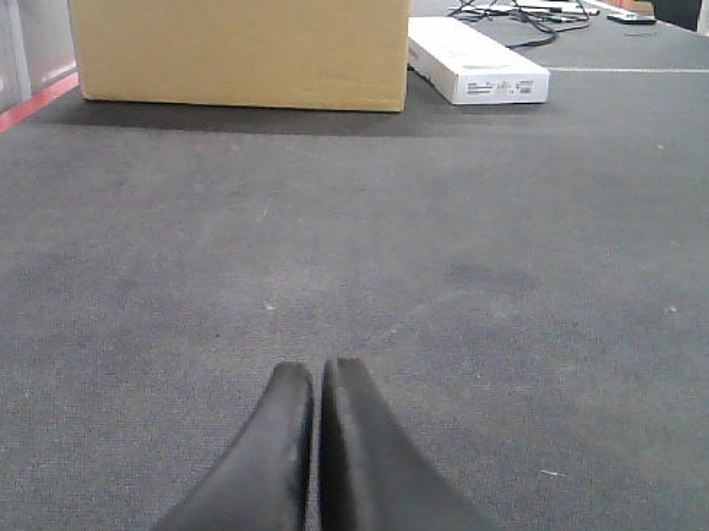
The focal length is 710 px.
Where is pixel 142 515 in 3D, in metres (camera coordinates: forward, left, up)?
(0.328, 0.096, -0.113)

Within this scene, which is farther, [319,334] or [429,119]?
[429,119]

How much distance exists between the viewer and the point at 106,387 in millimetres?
410

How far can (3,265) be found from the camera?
54.2 centimetres

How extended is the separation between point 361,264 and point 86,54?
24.50 inches

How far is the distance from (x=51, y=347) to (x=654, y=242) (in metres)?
0.481

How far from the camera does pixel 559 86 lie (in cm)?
118.2

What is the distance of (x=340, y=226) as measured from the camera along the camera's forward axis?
2.082ft

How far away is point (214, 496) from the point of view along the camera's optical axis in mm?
78

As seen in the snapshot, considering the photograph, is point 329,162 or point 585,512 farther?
point 329,162

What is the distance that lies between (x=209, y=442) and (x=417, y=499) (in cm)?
31.2

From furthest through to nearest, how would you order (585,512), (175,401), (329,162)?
1. (329,162)
2. (175,401)
3. (585,512)

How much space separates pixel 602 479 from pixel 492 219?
1.084 ft

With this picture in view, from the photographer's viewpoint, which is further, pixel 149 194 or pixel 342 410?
pixel 149 194

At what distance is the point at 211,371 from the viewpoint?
0.428 m

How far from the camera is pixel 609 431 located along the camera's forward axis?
1.295ft

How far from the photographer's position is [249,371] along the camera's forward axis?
42.9cm

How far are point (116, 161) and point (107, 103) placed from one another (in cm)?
27.1

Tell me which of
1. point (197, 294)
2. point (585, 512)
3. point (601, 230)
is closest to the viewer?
point (585, 512)

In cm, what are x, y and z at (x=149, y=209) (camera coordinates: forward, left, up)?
(65.6, 19.0, 5.2)

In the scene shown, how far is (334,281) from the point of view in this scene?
0.537m

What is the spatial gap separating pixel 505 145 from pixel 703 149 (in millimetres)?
231

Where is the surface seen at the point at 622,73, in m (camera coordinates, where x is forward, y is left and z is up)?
(1.281, -0.473, 0.341)
